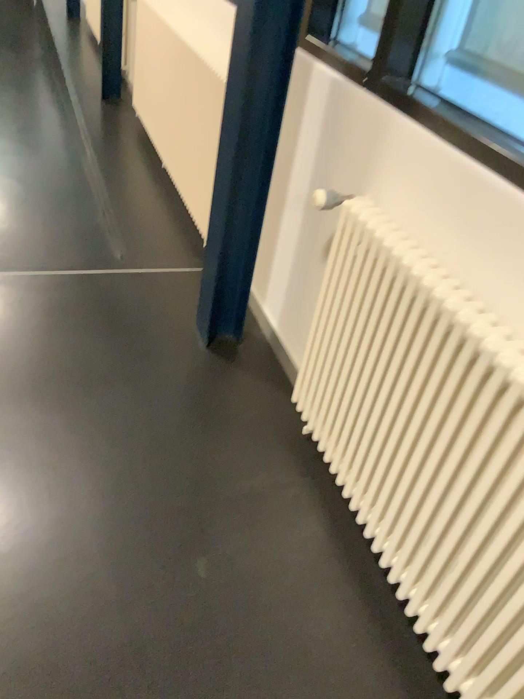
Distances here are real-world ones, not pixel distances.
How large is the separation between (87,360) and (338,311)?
3.24 ft

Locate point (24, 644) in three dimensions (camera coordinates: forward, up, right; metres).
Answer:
(1.33, -0.69, -0.54)

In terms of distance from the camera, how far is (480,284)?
1270 millimetres

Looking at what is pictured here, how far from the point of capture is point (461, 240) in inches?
52.8

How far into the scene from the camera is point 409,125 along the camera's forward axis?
4.90 feet

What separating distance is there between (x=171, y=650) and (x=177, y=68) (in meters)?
3.00

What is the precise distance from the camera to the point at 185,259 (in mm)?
2828

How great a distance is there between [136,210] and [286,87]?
4.60 ft

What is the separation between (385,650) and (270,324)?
52.5 inches

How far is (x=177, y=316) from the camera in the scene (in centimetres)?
246

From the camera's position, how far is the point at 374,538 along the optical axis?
1.63 metres

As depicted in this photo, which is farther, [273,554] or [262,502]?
[262,502]

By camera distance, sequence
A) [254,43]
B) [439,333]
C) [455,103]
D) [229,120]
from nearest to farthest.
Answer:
[439,333], [455,103], [254,43], [229,120]

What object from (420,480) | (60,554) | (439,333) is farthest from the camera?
(60,554)

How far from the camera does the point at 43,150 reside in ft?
13.0

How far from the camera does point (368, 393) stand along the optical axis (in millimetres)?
1576

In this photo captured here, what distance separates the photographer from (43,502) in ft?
5.34

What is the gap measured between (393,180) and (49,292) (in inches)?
60.8

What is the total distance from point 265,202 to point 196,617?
4.86ft

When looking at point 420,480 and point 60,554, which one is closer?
point 420,480

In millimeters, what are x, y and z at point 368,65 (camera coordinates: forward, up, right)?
(1727, 823, 320)

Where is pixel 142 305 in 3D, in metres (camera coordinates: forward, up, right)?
(2.47, 0.15, -0.51)

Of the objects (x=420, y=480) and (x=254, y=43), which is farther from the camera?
(x=254, y=43)
